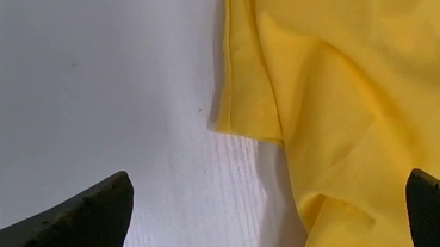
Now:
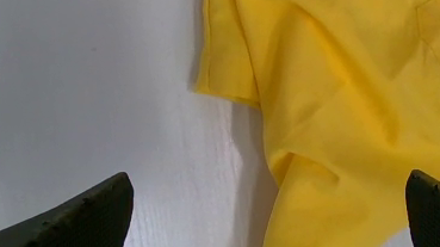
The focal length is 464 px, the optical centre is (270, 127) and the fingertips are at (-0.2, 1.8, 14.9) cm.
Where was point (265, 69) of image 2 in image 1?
[292, 108]
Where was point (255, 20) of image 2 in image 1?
[281, 58]
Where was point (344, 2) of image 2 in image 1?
[373, 37]
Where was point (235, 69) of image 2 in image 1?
[259, 108]
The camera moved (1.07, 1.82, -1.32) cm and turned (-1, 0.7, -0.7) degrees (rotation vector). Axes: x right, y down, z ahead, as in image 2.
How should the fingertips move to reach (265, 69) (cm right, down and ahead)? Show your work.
Match in image 1: (292, 108)
Lens distortion: small
With the camera's turn undone = (292, 108) rotated by (1, -0.7, 0.7) degrees = (287, 100)
Disparity in y = 100 - 69 = 31 px
Pixels from centre = 100 - 127 = -27 px
Depth = (focal length × move down - pixels from centre × move ahead) / disparity = (464 × 1.82 - (-27) × (-1.32)) / 31 = (844.48 - 35.64) / 31 = 808.84 / 31 = 26.1 cm
Right of the camera = (x - centre x) × depth / focal length = (265 - 270) × 26.1 / 464 = -0.3 cm
Down from the camera = (y - centre y) × depth / focal length = (69 - 127) × 26.1 / 464 = -3.3 cm
Offset = (right, down, depth) - fingertips = (-0.3, -3.3, 26.1) - (-0.2, 1.8, 14.9) = (-0.1, -5.1, 11.2) cm
Between the fingers? no
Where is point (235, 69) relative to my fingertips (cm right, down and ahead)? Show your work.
Match in image 1: (259, 108)
Lens distortion: small
With the camera's turn undone = (259, 108) rotated by (1, -0.7, 0.7) degrees = (254, 100)
Disparity in y = 100 - 69 = 31 px
Pixels from centre = 100 - 127 = -27 px
Depth = (focal length × move down - pixels from centre × move ahead) / disparity = (464 × 1.82 - (-27) × (-1.32)) / 31 = (844.48 - 35.64) / 31 = 808.84 / 31 = 26.1 cm
Right of the camera = (x - centre x) × depth / focal length = (235 - 270) × 26.1 / 464 = -2.0 cm
Down from the camera = (y - centre y) × depth / focal length = (69 - 127) × 26.1 / 464 = -3.3 cm
Offset = (right, down, depth) - fingertips = (-2.0, -3.3, 26.1) - (-0.2, 1.8, 14.9) = (-1.8, -5.1, 11.2) cm
Between the fingers? no
